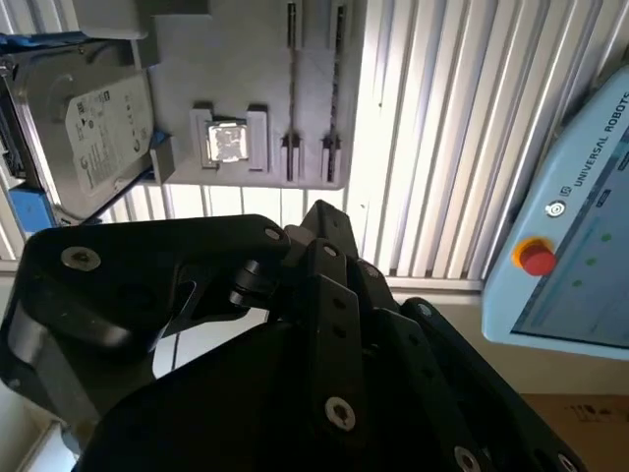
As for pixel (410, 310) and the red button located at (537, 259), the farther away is the red button located at (537, 259).
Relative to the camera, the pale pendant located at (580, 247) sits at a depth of 37 centimeters.
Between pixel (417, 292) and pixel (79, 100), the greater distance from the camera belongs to pixel (417, 292).
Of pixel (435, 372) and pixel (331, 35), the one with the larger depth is pixel (331, 35).
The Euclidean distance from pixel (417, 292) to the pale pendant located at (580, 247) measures 17 centimeters.
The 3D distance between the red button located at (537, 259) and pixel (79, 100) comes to 38 centimeters.
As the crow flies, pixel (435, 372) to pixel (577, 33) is 35 centimeters.
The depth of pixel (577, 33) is 31 centimeters.
